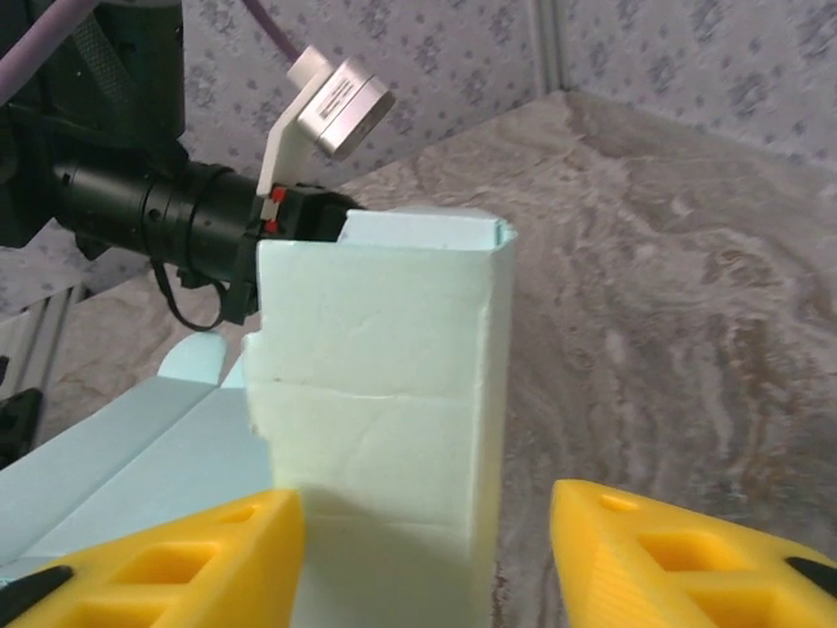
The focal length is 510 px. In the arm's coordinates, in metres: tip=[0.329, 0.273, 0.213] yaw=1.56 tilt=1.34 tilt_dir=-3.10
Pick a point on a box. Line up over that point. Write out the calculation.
Box: at (379, 380)
Going straight down, the gripper lands at: (426, 508)
Gap right in the picture ≈ -0.001 m
Gap up in the picture ≈ 0.008 m
Picture right, in the arm's axes = (cos(yaw), sin(yaw)) = (cos(1.56), sin(1.56)) = (0.011, 1.000)
Picture up, in the arm's axes = (-sin(yaw), cos(yaw)) = (-1.000, 0.011)
Move = gap right · picture right + gap up · picture up = -0.001 · (0.011, 1.000) + 0.008 · (-1.000, 0.011) = (-0.008, -0.001) m
Target = tip + move = (0.329, 0.273) + (-0.008, -0.001) = (0.321, 0.272) m
Distance to move = √((-0.008)² + (-0.001)²) = 0.008 m
Lined up before the move (within 0.02 m)? 0.008 < 0.02, so yes
